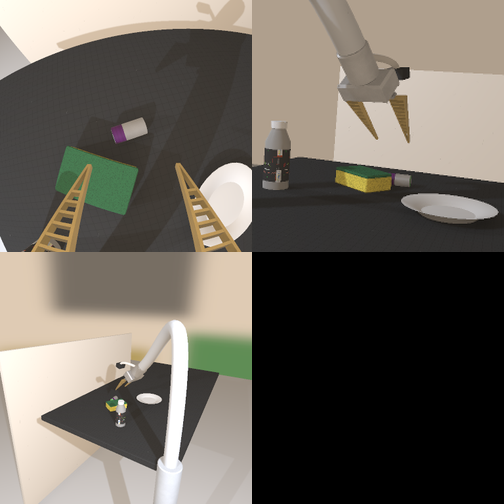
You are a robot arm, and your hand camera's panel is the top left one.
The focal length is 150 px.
What's the range from the camera to the battery at pixel column 129, row 130? A rough figure will do.
21 centimetres

How far back from the lens is the sponge at pixel column 103, row 180? A rough figure will do.
18 centimetres

Estimate how far the plate at pixel column 230, row 199 lies from the sponge at pixel column 103, row 180 in the physical scene. A rough figure will do.
23 centimetres

